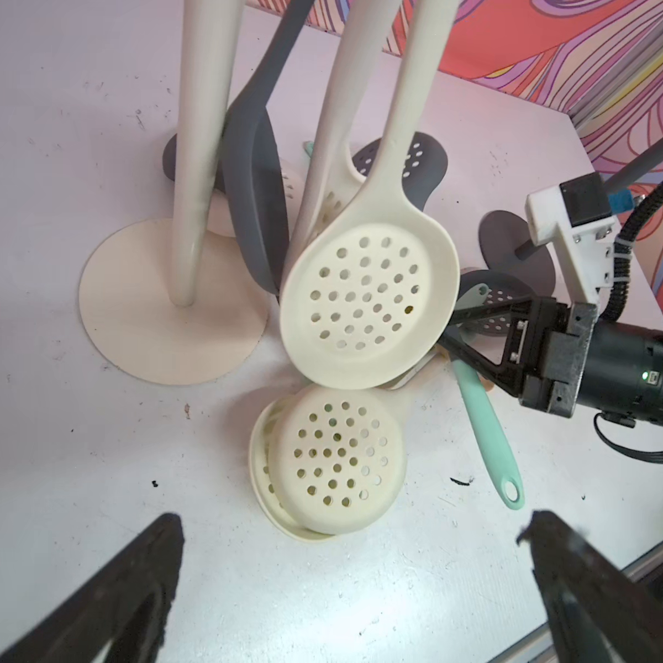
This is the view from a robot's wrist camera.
### Tell me which way, left or right, the TCP should go for the cream skimmer at x=335, y=459.
Left.

### is the mint-handled skimmer at x=487, y=425 more right than the gripper fingers
Write 1 for yes and 0 for no.
1

### What's the z-distance of the cream skimmer at x=335, y=459 from the camera in centimetres?
Approx. 25.6cm.

### For this image, determine the depth of the mint-handled skimmer at x=487, y=425. Report lengths in centimetres.
Approx. 27.4cm.

